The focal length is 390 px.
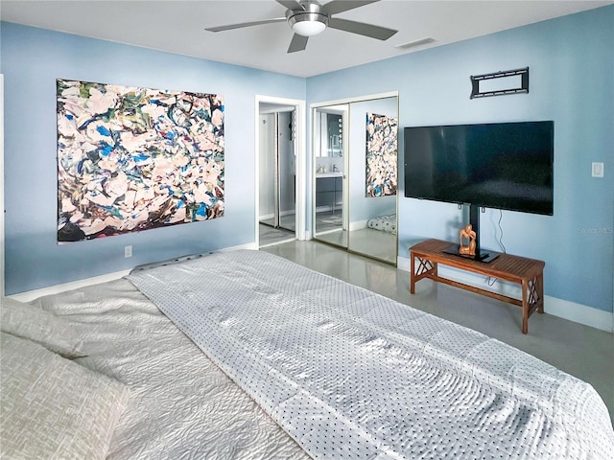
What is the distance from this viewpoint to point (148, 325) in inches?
68.1

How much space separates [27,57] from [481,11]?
3.79 meters

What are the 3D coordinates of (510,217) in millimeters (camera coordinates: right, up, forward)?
(1896, 120, 3590)

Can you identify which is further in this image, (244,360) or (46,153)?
(46,153)

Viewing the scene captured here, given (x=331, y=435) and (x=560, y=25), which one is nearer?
(x=331, y=435)

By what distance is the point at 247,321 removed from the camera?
1.74 metres

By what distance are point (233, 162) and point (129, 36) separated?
5.78 ft

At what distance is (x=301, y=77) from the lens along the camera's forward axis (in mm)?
5590

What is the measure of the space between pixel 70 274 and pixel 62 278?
0.07m

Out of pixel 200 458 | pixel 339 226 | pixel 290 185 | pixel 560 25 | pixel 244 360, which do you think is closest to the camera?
pixel 200 458

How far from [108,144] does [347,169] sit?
294 cm

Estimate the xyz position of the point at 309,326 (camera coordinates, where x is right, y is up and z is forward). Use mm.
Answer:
(11, -427, 1708)

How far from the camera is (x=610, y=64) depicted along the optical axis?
9.50ft

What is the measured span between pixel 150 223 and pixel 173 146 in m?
0.90

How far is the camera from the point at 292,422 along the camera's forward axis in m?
1.11

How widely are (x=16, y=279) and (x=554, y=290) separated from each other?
15.6 ft

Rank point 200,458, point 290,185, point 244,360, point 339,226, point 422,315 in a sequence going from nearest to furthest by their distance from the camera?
point 200,458 → point 244,360 → point 422,315 → point 339,226 → point 290,185

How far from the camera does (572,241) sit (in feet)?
10.5

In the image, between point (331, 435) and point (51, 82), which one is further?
point (51, 82)

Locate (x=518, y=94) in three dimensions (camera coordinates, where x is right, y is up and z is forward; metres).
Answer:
(1.87, 1.20, 3.42)

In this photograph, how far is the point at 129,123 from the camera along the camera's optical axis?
3.96 m

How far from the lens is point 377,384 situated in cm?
129

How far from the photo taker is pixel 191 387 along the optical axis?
1.28m
